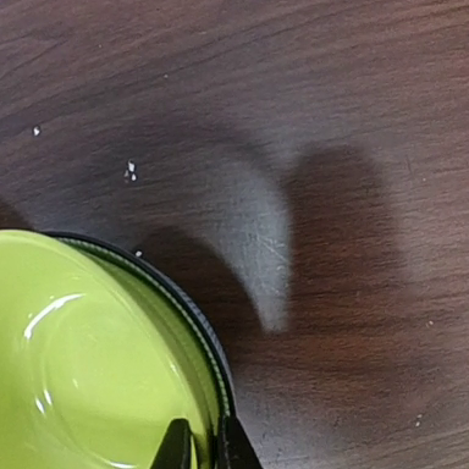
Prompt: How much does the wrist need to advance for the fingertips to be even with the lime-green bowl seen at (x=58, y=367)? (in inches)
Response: 1.7

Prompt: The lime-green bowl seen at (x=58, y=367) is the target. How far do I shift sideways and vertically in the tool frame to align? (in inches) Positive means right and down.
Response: (-2.2, 0.8)

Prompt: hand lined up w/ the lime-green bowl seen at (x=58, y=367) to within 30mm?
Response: no

